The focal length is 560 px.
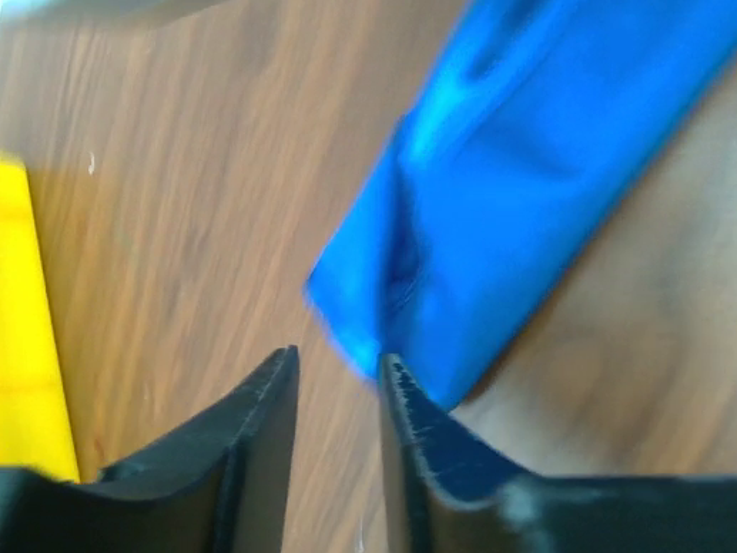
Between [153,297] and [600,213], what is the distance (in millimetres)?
243

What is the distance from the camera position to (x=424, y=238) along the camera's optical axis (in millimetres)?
184

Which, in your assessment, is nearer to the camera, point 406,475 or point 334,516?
point 406,475

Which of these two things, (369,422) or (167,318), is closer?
(369,422)

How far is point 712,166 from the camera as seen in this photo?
0.157 meters

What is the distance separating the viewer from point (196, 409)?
0.940 feet

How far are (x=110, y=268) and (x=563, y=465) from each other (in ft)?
0.920

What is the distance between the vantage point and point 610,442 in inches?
6.70

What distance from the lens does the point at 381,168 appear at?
0.200 metres

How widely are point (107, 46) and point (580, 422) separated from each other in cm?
35.0

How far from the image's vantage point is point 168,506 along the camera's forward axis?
4.8 cm

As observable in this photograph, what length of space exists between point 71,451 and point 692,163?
37.0 cm

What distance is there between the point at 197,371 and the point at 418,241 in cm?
15.8

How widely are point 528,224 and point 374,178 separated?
0.061 m

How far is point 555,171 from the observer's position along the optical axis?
163 millimetres

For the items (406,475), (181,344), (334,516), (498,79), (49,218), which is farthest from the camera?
(49,218)

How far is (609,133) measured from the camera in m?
0.156

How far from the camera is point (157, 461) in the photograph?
76mm

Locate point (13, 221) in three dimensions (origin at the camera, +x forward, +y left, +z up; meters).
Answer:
(0.381, 0.246, 0.038)

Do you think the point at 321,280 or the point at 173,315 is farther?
the point at 173,315

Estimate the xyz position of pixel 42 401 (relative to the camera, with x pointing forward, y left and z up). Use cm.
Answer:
(34.6, 20.5, -7.8)

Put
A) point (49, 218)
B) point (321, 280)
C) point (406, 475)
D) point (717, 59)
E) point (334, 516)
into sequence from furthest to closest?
1. point (49, 218)
2. point (334, 516)
3. point (321, 280)
4. point (717, 59)
5. point (406, 475)

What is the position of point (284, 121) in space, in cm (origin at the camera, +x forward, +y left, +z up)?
(25.7, 3.9, 7.2)
